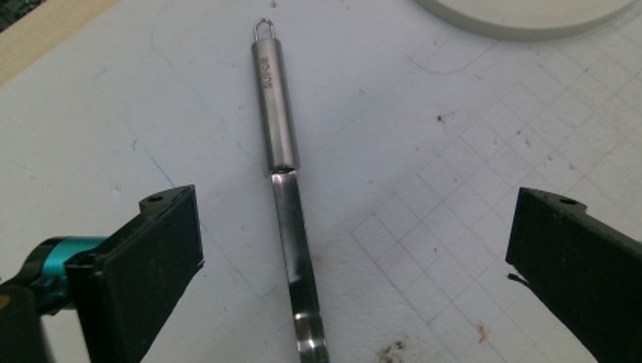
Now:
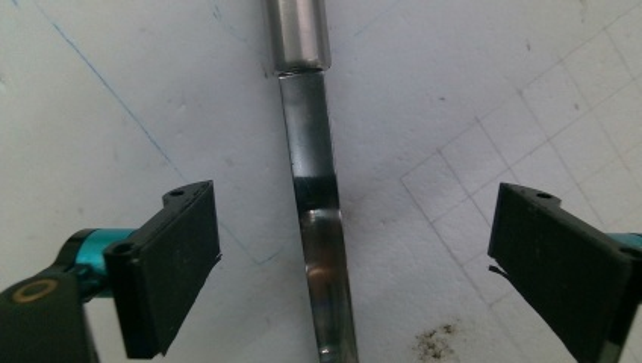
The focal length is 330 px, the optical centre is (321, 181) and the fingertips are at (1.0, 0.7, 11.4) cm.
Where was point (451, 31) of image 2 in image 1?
[371, 144]
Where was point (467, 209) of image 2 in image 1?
[398, 250]
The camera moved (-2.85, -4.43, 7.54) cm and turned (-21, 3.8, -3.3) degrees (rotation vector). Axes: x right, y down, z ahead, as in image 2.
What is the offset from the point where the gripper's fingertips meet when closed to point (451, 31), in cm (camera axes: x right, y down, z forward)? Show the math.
In image 1: (371, 144)
Lens distortion: small
Corrected for the turn = (371, 144) rotated by (21, -3.8, 3.3) degrees = (359, 14)
Shift in x = 359 - 451 = -92 px
Pixels from centre = 359 - 321 = 38 px
Depth = (focal length * move right - pixels from centre * move ahead) / shift = (330 * (-2.85) - 38 * 7.54) / (-92) = (-940.5 - 286.52) / (-92) = -1227.02 / (-92) = 13.3 cm
Right of the camera ≈ 5.4 cm
Down from the camera ≈ -6.2 cm
From the fingertips = (right, down, depth) - fingertips = (5.4, -6.2, 13.3) - (1.0, 0.7, 11.4) = (4.4, -6.9, 1.9) cm
Between the fingers? no
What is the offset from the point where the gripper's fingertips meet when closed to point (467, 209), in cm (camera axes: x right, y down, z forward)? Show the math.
In image 1: (398, 250)
Lens distortion: small
Corrected for the turn = (398, 250) rotated by (21, -3.8, 3.3) degrees = (374, 131)
Shift in x = 374 - 467 = -93 px
Pixels from centre = 374 - 321 = 53 px
Depth = (focal length * move right - pixels from centre * move ahead) / shift = (330 * (-2.85) - 53 * 7.54) / (-93) = (-940.5 - 399.62) / (-93) = -1340.12 / (-93) = 14.4 cm
Right of the camera = (x - centre x) * depth / focal length = (467 - 321) * 14.4 / 330 = 6.4 cm
Down from the camera = (y - centre y) * depth / focal length = (209 - 181) * 14.4 / 330 = 1.2 cm
From the fingertips = (right, down, depth) - fingertips = (6.4, 1.2, 14.4) - (1.0, 0.7, 11.4) = (5.4, 0.5, 3.0) cm
Between the fingers? no
